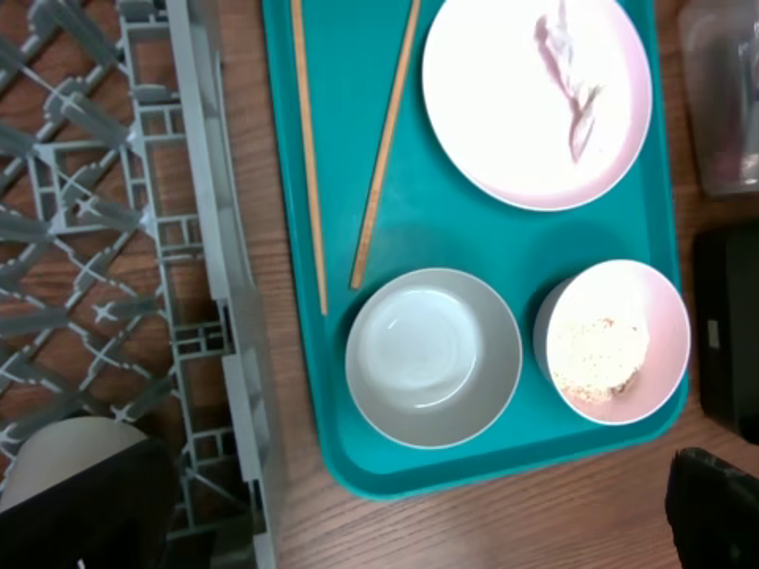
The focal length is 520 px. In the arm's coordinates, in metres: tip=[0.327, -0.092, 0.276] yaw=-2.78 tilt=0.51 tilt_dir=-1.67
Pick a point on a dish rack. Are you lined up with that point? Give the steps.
Dish rack: pixel (79, 166)
Where the gripper would land: (326, 331)
Gap right in the image ~ -0.154 m
Gap up in the image ~ 0.105 m
Image right, in the arm's axes = (cos(yaw), sin(yaw)) = (cos(-2.78), sin(-2.78)) = (-0.935, -0.354)
Image up, in the arm's axes = (-sin(yaw), cos(yaw)) = (0.354, -0.935)
Move = gap right * image right + gap up * image up = -0.154 * (-0.935, -0.354) + 0.105 * (0.354, -0.935) = (0.181, -0.044) m
Goal = tip + move = (0.327, -0.092) + (0.181, -0.044) = (0.508, -0.136) m
Length of the move = sqrt(0.181**2 + (-0.044)**2) = 0.186 m
Lined up (within 0.02 m)? 0.186 >= 0.02, so no
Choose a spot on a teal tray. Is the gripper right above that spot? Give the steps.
Teal tray: pixel (445, 226)
Where the gripper would land: (326, 331)
Gap right in the image ~ 0.087 m
Gap up in the image ~ 0.077 m
Image right, in the arm's axes = (cos(yaw), sin(yaw)) = (cos(-2.78), sin(-2.78)) = (-0.935, -0.354)
Image up, in the arm's axes = (-sin(yaw), cos(yaw)) = (0.354, -0.935)
Move = gap right * image right + gap up * image up = 0.087 * (-0.935, -0.354) + 0.077 * (0.354, -0.935) = (-0.054, -0.103) m
Goal = tip + move = (0.327, -0.092) + (-0.054, -0.103) = (0.273, -0.195) m
Length of the move = sqrt((-0.054)**2 + (-0.103)**2) = 0.116 m
Lined up (within 0.02 m)? 0.116 >= 0.02, so no
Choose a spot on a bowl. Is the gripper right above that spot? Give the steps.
Bowl: pixel (434, 356)
Where the gripper would land: (326, 331)
Gap right in the image ~ 0.078 m
Gap up in the image ~ -0.019 m
Image right, in the arm's axes = (cos(yaw), sin(yaw)) = (cos(-2.78), sin(-2.78)) = (-0.935, -0.354)
Image up, in the arm's axes = (-sin(yaw), cos(yaw)) = (0.354, -0.935)
Move = gap right * image right + gap up * image up = 0.078 * (-0.935, -0.354) + (-0.019) * (0.354, -0.935) = (-0.080, -0.010) m
Goal = tip + move = (0.327, -0.092) + (-0.080, -0.010) = (0.247, -0.102) m
Length of the move = sqrt((-0.080)**2 + (-0.010)**2) = 0.081 m
Lined up (within 0.02 m)? 0.081 >= 0.02, so no
